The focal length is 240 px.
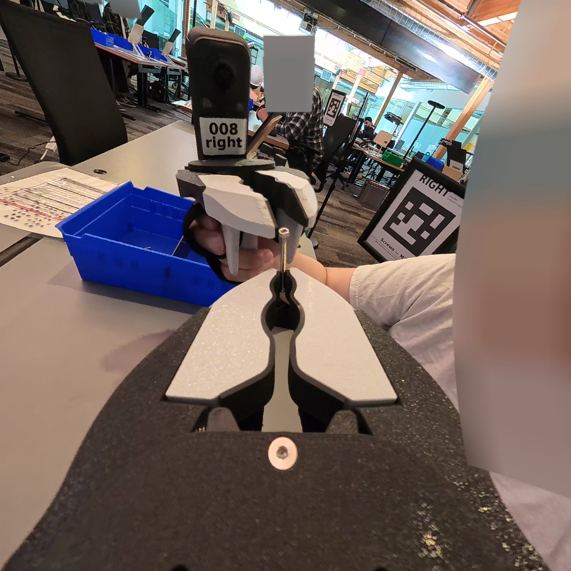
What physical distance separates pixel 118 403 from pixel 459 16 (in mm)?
6712

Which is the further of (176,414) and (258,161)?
(258,161)

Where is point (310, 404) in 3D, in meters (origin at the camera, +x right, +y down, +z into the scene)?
(0.008, 0.036, 0.072)

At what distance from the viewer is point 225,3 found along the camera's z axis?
4786 millimetres

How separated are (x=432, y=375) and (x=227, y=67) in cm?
41.7

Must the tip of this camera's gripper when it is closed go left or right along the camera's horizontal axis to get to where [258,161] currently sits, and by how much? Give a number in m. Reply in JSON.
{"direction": "left", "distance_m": 0.023}

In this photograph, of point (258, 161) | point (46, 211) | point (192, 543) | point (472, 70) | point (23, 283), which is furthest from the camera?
point (472, 70)

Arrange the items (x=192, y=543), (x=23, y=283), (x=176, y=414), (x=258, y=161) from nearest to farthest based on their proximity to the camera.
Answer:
(x=192, y=543) < (x=176, y=414) < (x=258, y=161) < (x=23, y=283)

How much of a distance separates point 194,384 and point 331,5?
661.1 cm

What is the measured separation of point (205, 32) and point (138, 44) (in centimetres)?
496.4

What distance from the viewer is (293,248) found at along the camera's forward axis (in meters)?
0.17

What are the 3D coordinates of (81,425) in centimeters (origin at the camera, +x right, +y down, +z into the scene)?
(-22.1, 15.2, 25.9)

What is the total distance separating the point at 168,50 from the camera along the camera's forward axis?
4.09 meters

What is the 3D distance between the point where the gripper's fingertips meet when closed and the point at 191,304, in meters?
0.34

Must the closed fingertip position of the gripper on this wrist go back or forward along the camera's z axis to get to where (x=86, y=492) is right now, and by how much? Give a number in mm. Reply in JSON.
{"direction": "back", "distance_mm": 98}

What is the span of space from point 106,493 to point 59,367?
35.3cm

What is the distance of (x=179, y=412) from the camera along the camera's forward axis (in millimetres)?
60

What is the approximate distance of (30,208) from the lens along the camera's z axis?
475 millimetres

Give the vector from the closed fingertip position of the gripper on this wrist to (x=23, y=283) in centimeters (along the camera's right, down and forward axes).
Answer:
(-38.9, 0.5, 21.2)

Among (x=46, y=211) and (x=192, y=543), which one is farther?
(x=46, y=211)

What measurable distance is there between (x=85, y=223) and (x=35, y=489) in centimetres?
34.1

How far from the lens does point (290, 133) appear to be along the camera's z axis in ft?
6.04

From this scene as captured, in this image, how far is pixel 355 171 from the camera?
484.8 centimetres

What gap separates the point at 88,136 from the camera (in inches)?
38.60

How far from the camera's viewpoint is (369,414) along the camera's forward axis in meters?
0.06

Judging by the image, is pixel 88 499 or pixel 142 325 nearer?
pixel 88 499

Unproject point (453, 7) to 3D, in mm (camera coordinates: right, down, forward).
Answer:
(2734, -4534, 3908)
